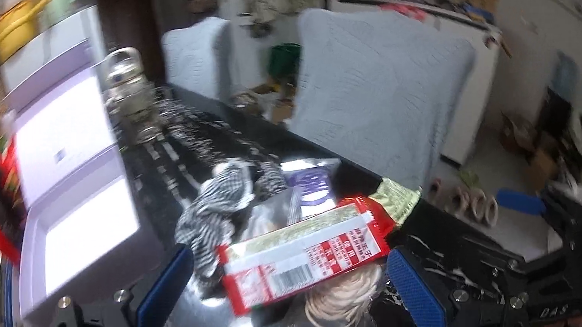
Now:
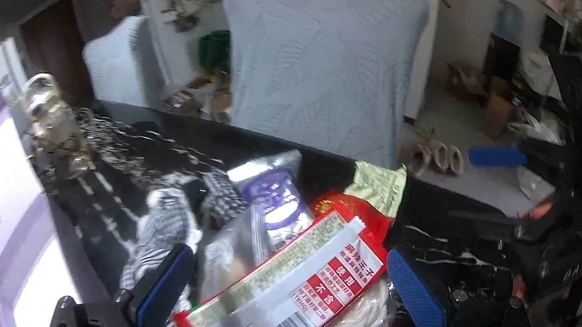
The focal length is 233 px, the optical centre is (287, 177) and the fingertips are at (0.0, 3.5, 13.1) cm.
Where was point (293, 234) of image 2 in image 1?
[319, 212]
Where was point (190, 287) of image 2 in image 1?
[234, 229]
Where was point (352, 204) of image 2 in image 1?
[368, 203]
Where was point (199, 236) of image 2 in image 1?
[251, 198]
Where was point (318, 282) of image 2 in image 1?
[328, 247]
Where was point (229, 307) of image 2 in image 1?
[259, 247]
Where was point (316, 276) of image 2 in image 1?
[327, 242]
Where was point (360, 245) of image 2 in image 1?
[366, 232]
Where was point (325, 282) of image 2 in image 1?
[333, 248]
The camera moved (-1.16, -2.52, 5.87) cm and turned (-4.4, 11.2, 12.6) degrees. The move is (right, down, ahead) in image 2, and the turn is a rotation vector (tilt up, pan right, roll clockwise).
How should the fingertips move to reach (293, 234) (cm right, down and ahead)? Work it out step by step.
In image 1: (319, 212)
Lens distortion: small
Without the rotation = (319, 212) rotated by (4.4, -11.2, -12.6) degrees = (278, 191)
Shift in y = 191 - 234 = -43 px
Pixels from centre = 191 - 177 = 14 px
Depth = (focal length * move down - pixels from centre * move ahead) / shift = (233 * (-2.52) - 14 * 5.87) / (-43) = (-587.16 - 82.18) / (-43) = -669.34 / (-43) = 15.6 cm
Right of the camera = (x - centre x) * depth / focal length = (293 - 287) * 15.6 / 233 = 0.4 cm
Down from the camera = (y - centre y) * depth / focal length = (234 - 177) * 15.6 / 233 = 3.8 cm
Offset = (right, down, depth) - fingertips = (0.4, 3.8, 15.6) - (0.0, 3.5, 13.1) = (0.4, 0.3, 2.5) cm
Would closing now pinch that exact spot? no
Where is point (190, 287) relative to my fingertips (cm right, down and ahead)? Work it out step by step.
In image 1: (234, 229)
Lens distortion: too large to triangulate
Depth by eye ≈ 12.7 cm
Right of the camera ≈ -6.2 cm
Down from the camera ≈ 7.0 cm
Offset = (right, down, depth) - fingertips = (-6.2, 7.0, 12.7) - (0.0, 3.5, 13.1) = (-6.2, 3.5, -0.4) cm
Would closing now pinch that exact spot? no
